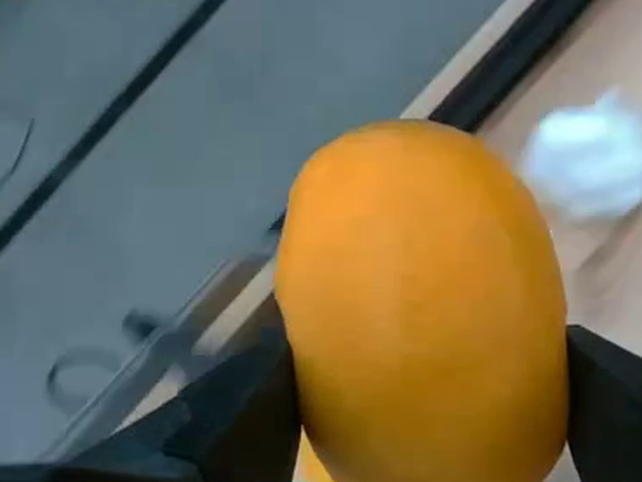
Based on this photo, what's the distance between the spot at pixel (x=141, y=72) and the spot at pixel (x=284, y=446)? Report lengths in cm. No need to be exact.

~184 centimeters.

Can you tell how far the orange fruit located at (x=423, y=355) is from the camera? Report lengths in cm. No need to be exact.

~9 centimeters.

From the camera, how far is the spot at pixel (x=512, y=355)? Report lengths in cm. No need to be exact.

~9 centimeters.

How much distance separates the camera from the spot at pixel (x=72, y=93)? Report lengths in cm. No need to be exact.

~186 centimeters.

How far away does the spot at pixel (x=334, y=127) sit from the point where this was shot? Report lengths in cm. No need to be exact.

~140 centimeters.

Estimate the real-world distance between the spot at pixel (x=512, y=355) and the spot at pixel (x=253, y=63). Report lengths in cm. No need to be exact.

~160 centimeters.

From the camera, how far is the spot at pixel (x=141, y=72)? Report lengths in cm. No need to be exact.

~177 centimeters.

